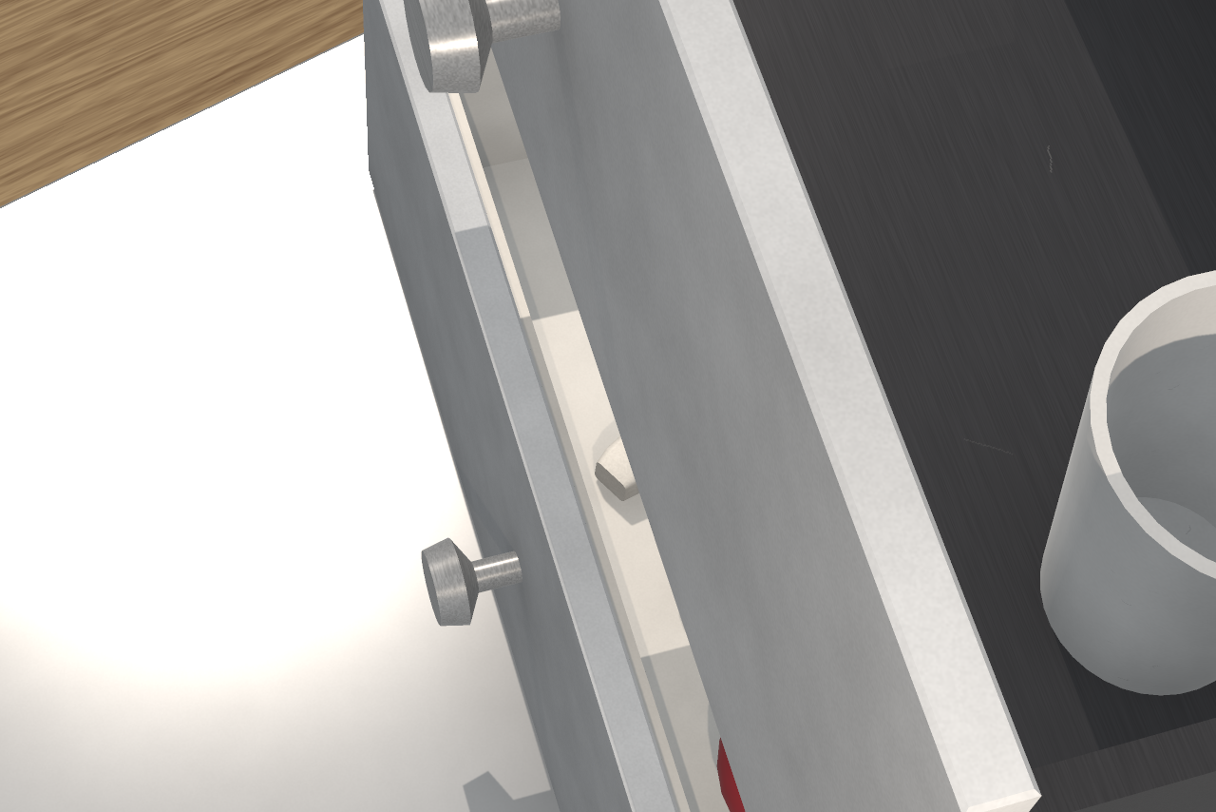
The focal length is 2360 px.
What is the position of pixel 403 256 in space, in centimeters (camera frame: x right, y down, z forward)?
(-7.2, -5.3, 83.6)

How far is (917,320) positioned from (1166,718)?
0.336ft

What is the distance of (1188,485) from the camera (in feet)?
1.635

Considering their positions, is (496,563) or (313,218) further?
(313,218)

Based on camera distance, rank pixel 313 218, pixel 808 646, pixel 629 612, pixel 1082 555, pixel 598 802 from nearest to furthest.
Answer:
pixel 808 646
pixel 1082 555
pixel 598 802
pixel 629 612
pixel 313 218

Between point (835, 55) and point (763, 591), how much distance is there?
182 millimetres

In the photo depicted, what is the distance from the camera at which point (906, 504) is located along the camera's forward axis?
35.3 centimetres

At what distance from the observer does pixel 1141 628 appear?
17.84 inches

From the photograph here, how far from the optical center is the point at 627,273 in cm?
46.4

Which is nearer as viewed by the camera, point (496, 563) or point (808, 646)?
point (808, 646)

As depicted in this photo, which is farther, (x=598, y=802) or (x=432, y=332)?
(x=432, y=332)

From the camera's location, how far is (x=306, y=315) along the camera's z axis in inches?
33.76

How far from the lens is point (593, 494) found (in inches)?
32.47

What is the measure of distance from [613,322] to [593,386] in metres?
0.356

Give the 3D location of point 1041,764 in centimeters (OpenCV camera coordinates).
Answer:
(8.8, 7.3, 48.1)

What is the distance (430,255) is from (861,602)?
1.401ft

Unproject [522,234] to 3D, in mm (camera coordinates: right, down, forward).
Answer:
(-32, -63, 869)

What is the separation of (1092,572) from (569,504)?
24.3 centimetres

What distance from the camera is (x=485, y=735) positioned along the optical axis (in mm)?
792

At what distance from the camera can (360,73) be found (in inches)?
35.65

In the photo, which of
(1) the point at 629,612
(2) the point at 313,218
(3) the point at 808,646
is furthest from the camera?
(2) the point at 313,218

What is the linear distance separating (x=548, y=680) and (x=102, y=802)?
15.9 centimetres

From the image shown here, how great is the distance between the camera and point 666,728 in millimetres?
789
